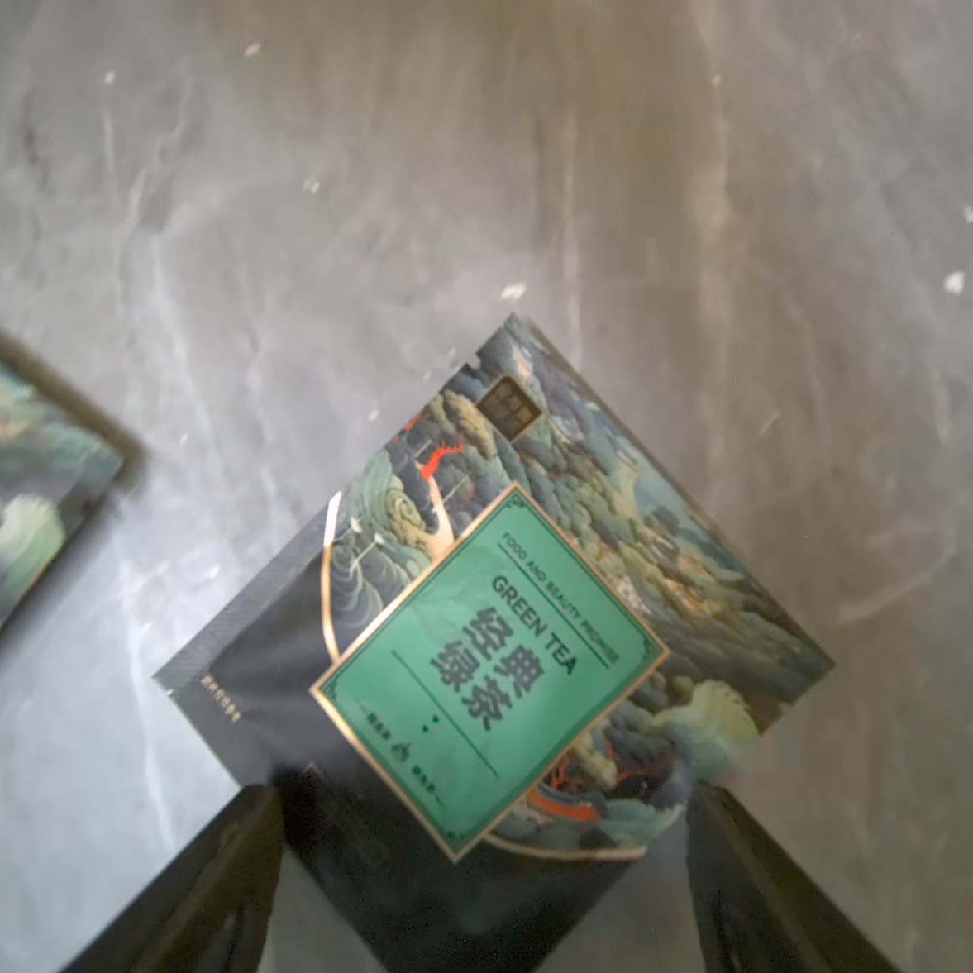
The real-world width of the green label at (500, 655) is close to 0.05 meters.
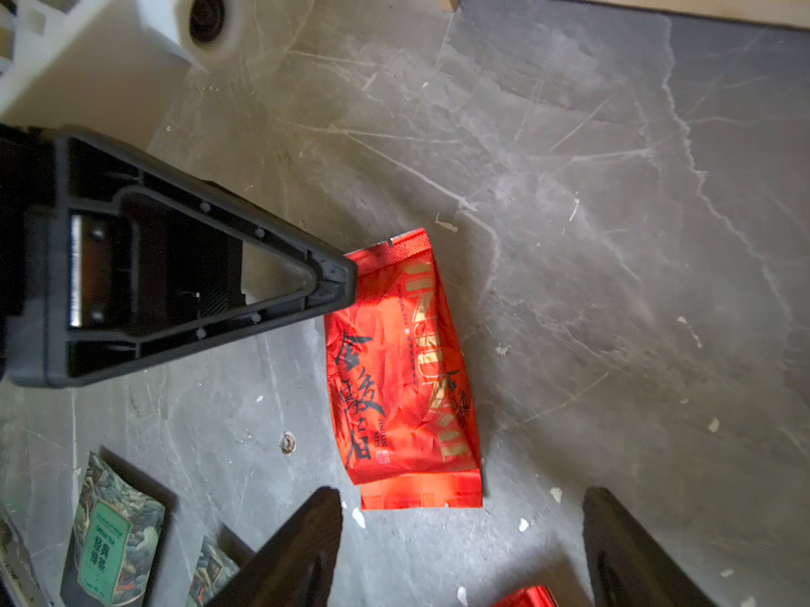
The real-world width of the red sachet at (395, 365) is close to 0.06 meters.
